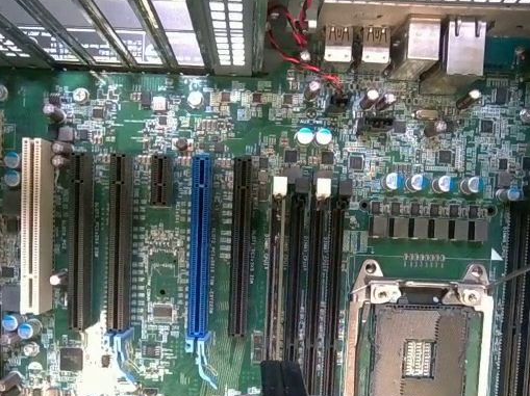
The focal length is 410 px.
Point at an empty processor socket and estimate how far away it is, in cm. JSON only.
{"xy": [421, 352], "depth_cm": 21.3}
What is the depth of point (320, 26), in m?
0.188
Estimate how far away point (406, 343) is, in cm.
21.2
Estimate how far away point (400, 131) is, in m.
0.208
